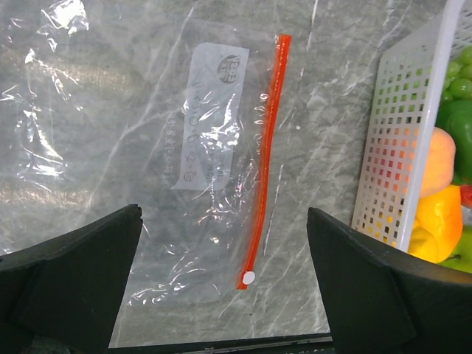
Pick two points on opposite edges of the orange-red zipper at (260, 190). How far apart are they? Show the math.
Physical size: about 26.9 cm
Opposite edges: (245, 289), (286, 34)
Apparent size = sqrt((286 - 245)^2 + (289 - 34)^2) = 258 px
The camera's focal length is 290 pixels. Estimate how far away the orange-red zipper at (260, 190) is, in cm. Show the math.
Depth = focal length * physical size / apparent size = 290 * 26.9 / 258 = 30.2 cm
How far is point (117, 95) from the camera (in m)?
0.25
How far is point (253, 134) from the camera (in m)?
0.29
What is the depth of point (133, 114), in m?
0.25
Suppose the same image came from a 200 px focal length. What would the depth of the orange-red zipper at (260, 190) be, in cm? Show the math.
Depth = focal length * physical size / apparent size = 200 * 26.9 / 258 = 20.9 cm
